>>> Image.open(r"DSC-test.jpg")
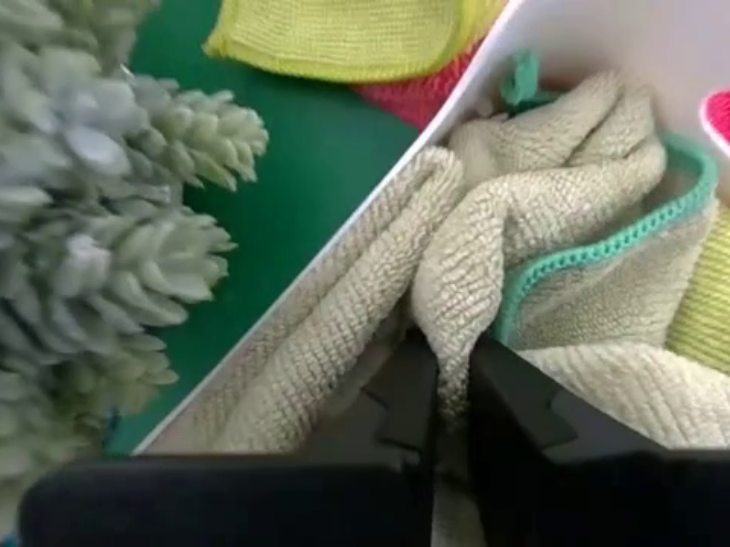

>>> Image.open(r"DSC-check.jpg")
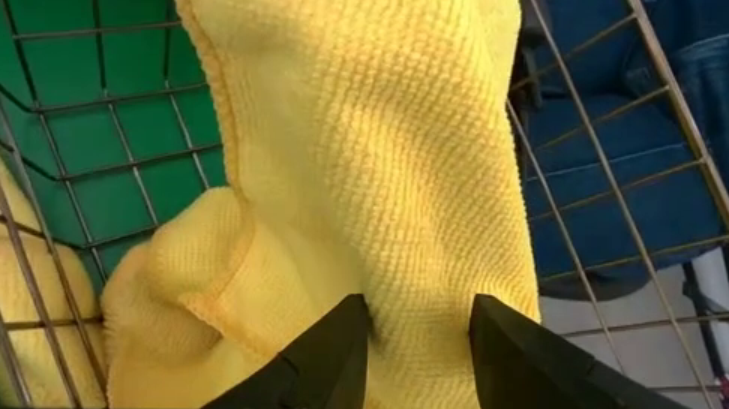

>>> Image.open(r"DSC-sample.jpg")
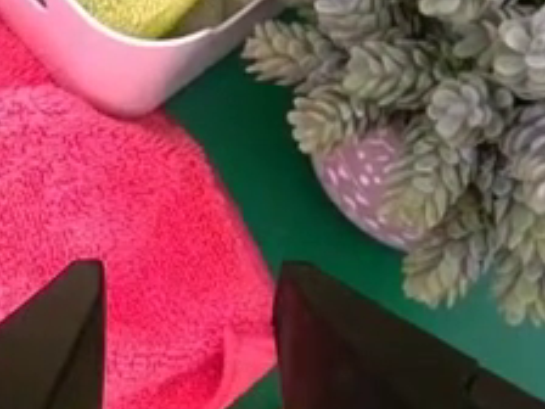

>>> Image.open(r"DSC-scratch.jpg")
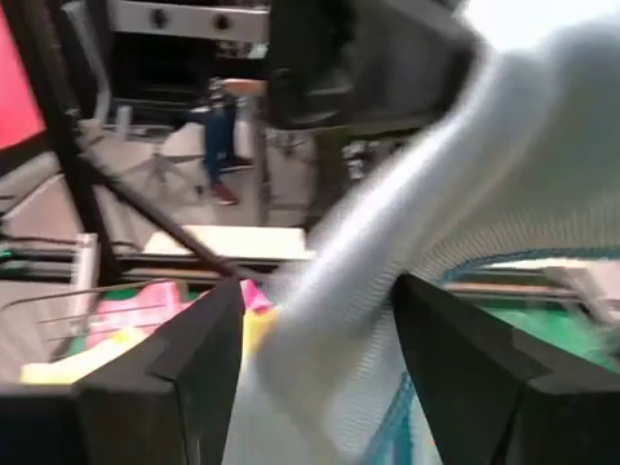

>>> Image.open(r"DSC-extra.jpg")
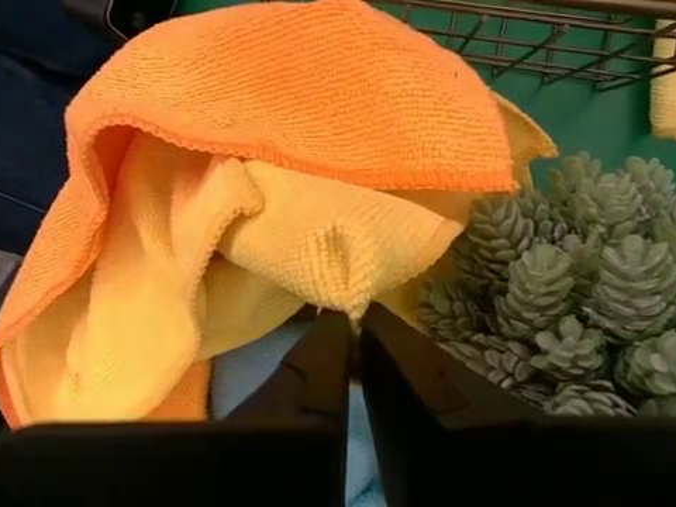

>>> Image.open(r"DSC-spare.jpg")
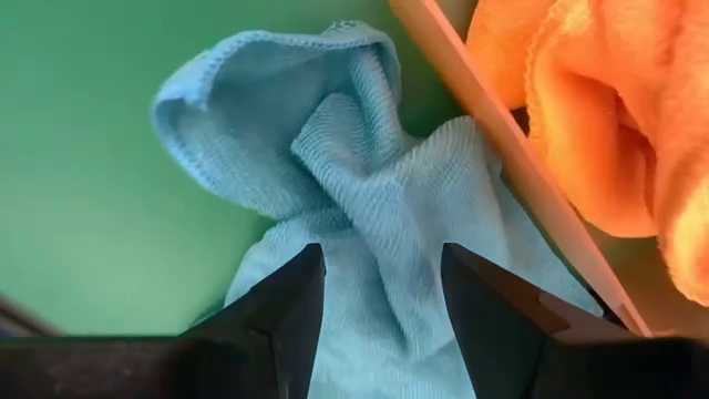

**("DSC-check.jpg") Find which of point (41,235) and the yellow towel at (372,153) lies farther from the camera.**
Point (41,235)

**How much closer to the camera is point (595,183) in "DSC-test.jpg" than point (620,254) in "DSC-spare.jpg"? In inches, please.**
2.9 inches

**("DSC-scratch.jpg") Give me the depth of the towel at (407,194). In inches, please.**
3.8 inches

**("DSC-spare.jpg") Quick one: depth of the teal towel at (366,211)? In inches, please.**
4.7 inches

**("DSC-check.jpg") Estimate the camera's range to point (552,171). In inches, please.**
19.1 inches

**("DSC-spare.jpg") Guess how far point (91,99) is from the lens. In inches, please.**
5.7 inches

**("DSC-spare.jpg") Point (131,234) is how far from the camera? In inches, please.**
6.6 inches

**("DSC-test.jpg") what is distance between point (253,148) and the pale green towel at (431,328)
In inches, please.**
1.9 inches

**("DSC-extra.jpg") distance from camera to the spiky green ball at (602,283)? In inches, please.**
5.2 inches

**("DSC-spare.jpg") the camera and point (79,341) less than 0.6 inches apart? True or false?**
False

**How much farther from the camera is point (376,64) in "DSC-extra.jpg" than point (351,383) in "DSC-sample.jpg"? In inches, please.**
1.2 inches

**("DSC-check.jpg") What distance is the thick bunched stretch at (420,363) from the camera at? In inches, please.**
4.2 inches

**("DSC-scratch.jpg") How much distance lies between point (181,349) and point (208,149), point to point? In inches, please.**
104.7 inches

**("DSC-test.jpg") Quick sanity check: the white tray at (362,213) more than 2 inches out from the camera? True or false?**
True

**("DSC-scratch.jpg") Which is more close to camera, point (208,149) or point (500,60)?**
Point (500,60)

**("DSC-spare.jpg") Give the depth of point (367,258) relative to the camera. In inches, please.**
5.7 inches

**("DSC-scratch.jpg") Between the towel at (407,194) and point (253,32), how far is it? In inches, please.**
3.4 inches

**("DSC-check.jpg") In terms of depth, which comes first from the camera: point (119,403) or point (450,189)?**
Point (450,189)

